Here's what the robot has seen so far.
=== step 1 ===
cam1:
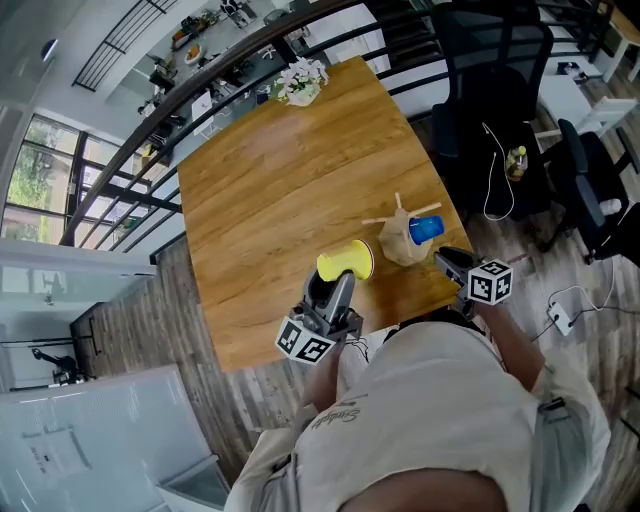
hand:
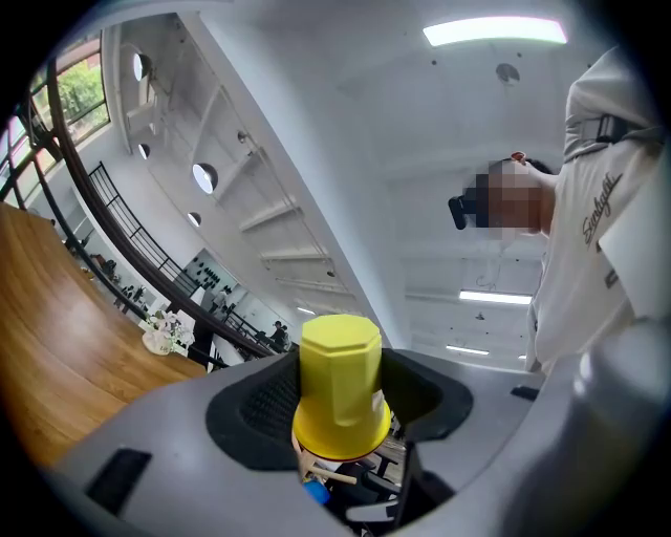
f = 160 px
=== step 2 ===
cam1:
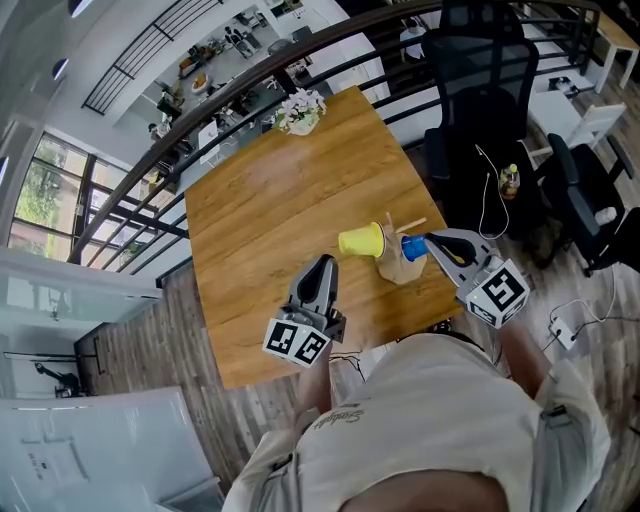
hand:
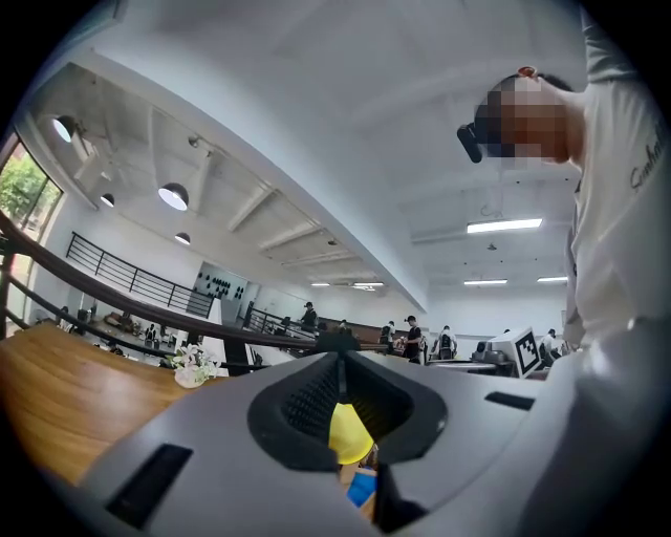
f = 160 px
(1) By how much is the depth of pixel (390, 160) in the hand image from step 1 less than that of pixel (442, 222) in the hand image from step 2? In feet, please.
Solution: 3 ft.
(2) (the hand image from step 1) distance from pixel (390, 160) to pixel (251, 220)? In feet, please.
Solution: 16 ft.
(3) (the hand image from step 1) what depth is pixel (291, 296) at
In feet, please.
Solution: 24 ft.
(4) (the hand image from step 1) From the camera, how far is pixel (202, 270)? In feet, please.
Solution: 18 ft.
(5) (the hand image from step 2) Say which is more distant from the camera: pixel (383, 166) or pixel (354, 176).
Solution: Pixel (383, 166).
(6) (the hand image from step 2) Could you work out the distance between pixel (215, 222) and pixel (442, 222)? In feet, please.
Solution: 23 ft.
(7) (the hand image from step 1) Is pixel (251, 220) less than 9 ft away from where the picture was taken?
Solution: No.
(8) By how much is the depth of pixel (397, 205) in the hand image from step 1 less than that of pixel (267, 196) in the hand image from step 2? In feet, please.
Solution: 3 ft.
